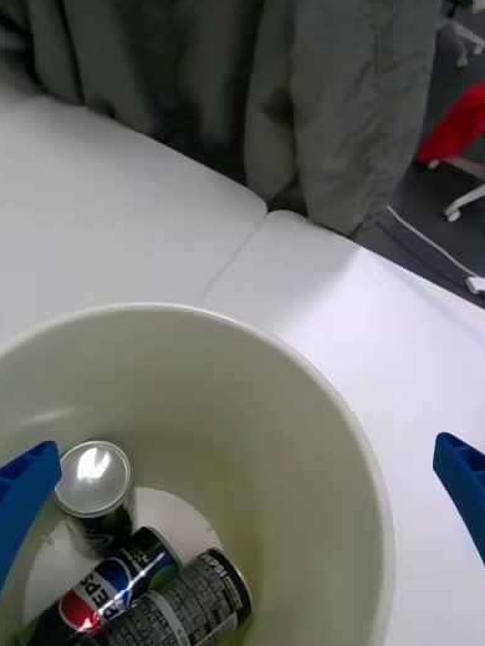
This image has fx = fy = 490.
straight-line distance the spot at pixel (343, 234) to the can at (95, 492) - 519 millimetres
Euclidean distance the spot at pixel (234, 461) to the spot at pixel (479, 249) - 2136 millimetres
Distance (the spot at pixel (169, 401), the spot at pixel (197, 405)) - 18 millimetres
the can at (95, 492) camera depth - 308 millimetres
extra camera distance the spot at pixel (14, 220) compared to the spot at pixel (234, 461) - 233 millimetres
